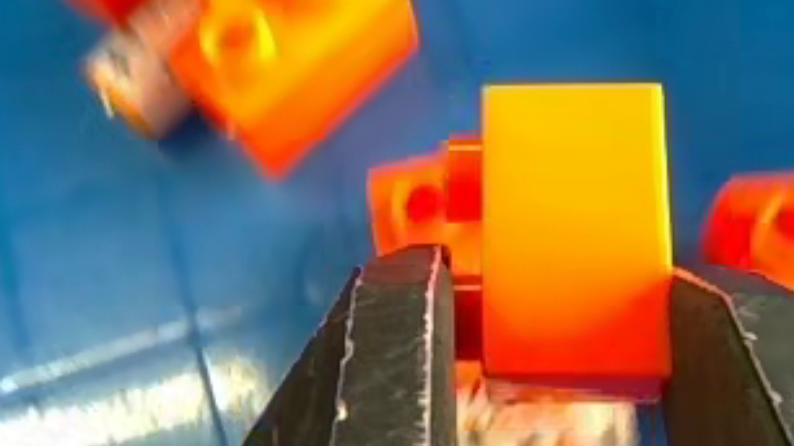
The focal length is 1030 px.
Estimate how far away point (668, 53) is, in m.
0.154
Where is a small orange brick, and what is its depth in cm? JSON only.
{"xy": [574, 234], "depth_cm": 9.8}
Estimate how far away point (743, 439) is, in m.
0.078
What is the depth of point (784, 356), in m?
0.080
